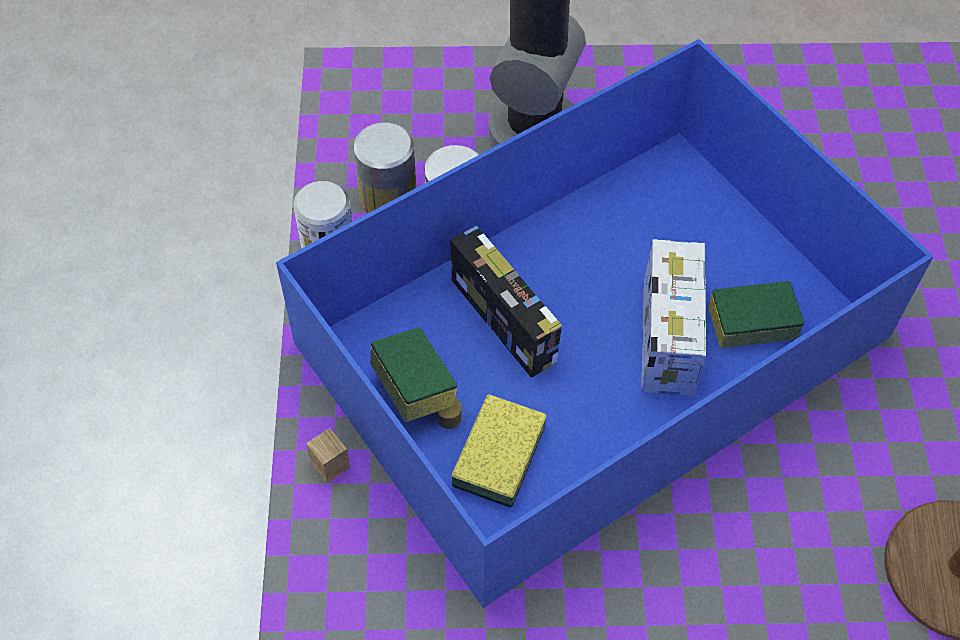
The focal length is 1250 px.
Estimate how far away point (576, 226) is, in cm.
160.4
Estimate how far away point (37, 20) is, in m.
2.779
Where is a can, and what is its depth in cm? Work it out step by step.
Pixel: (384, 164)
Edges: (356, 169), (414, 162)
Size in the image = sqrt((414 - 356)^2 + (169 - 162)^2) = 58 px
True size: about 7.2 cm
Depth = focal length * true size / size in the image = 1250 * 7.2 / 58 = 155.2 cm
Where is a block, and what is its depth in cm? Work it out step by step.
Pixel: (328, 455)
Edges: (316, 436), (340, 473)
Size in the image = sqrt((340 - 316)^2 + (473 - 436)^2) = 44 px
True size: about 5.1 cm
Depth = focal length * true size / size in the image = 1250 * 5.1 / 44 = 144.9 cm
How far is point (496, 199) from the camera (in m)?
1.534
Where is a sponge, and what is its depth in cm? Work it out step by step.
Pixel: (755, 314)
Edges: (752, 285), (759, 343)
Size in the image = sqrt((759 - 752)^2 + (343 - 285)^2) = 58 px
True size: about 7.0 cm
Depth = focal length * true size / size in the image = 1250 * 7.0 / 58 = 150.9 cm
